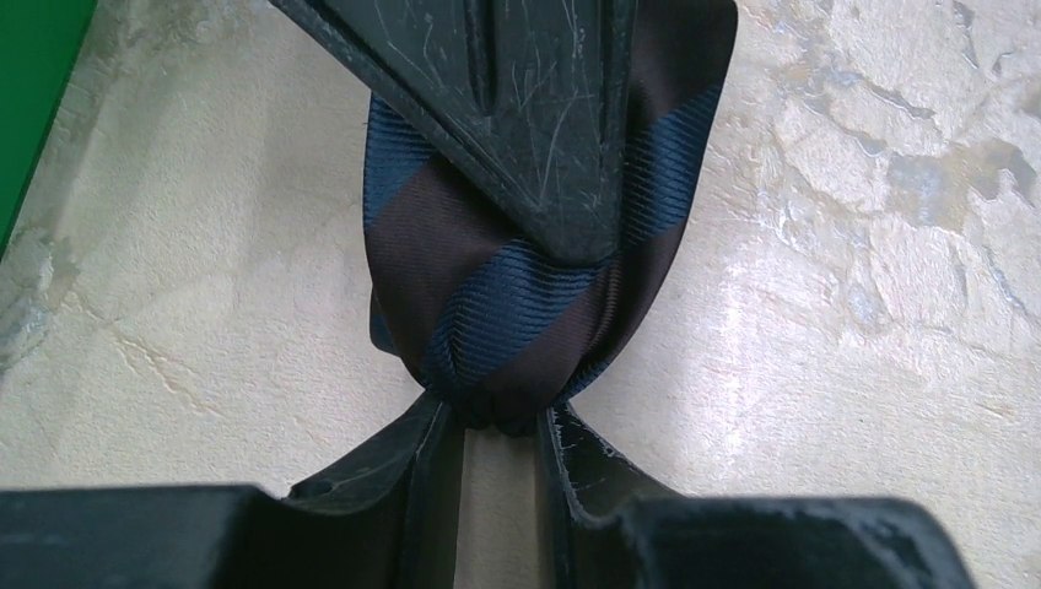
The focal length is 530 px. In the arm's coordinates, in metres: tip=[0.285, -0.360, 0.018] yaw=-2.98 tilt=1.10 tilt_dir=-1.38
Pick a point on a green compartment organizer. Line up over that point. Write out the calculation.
Green compartment organizer: at (37, 48)
Going straight down, the gripper lands at: (501, 384)
Offset right in the picture ≈ -0.147 m
Offset up in the picture ≈ 0.102 m
Picture right, in the arm's axes = (cos(yaw), sin(yaw)) = (cos(-2.98), sin(-2.98)) = (-0.987, -0.161)
Picture up, in the arm's axes = (-sin(yaw), cos(yaw)) = (0.161, -0.987)
Move = offset right · picture right + offset up · picture up = -0.147 · (-0.987, -0.161) + 0.102 · (0.161, -0.987) = (0.162, -0.077) m
Goal = tip + move = (0.285, -0.360) + (0.162, -0.077) = (0.447, -0.437) m
Length of the move = √(0.162² + (-0.077)²) = 0.179 m
Already lined up (within 0.02 m)? 0.179 ≥ 0.02, so no
